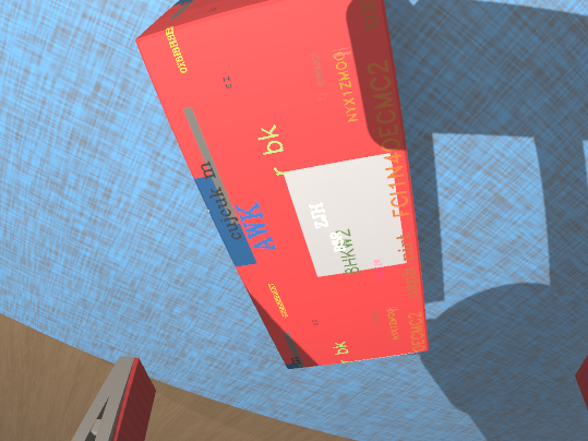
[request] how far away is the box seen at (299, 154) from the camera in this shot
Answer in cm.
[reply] Approximately 12.8 cm.
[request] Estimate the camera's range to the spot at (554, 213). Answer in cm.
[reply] About 21.5 cm from the camera.
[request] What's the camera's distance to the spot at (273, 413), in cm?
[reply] 35.7 cm.
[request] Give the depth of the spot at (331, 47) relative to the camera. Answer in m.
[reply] 0.108 m from the camera.
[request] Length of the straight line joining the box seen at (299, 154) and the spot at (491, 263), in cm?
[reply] It's about 15.9 cm.
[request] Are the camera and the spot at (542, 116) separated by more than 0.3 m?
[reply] No.
